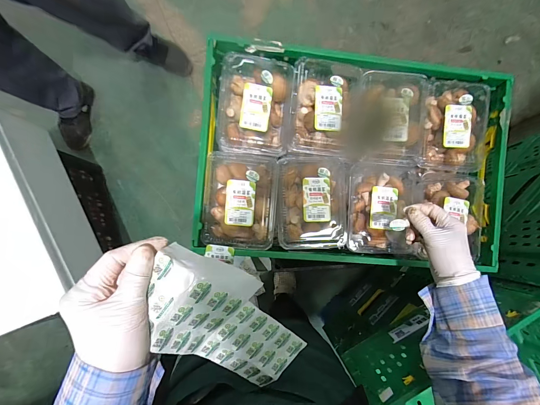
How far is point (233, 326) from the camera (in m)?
0.271
